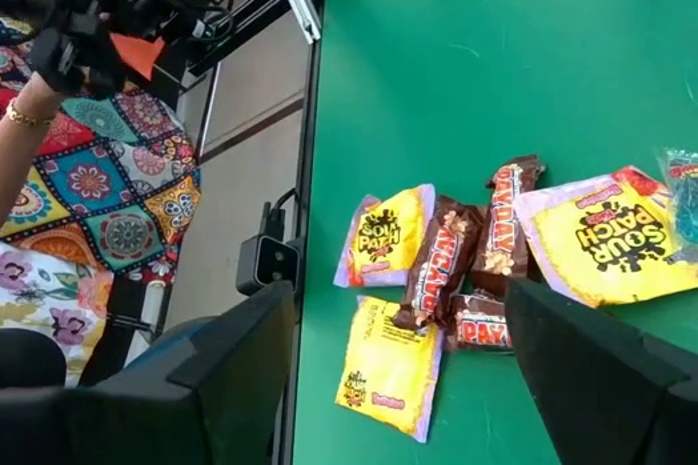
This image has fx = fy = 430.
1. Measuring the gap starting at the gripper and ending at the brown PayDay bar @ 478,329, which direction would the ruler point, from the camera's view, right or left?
right
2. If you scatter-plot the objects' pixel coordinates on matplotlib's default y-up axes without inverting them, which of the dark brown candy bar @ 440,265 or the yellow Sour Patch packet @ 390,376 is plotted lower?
the dark brown candy bar
